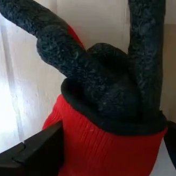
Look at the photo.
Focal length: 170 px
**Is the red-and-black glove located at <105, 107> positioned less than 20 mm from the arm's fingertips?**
no

